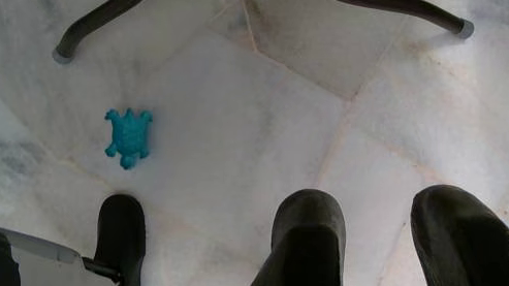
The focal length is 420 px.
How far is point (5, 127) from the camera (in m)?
0.66
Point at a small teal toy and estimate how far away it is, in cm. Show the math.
Location: (129, 135)
Edge pixels: (128, 108), (128, 168)
Apparent size = 168 - 108 = 60 px
Real size: about 9.1 cm
Depth = focal length * real size / apparent size = 420 * 9.1 / 60 = 63.7 cm
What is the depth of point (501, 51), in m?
0.64
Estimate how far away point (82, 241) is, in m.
0.65
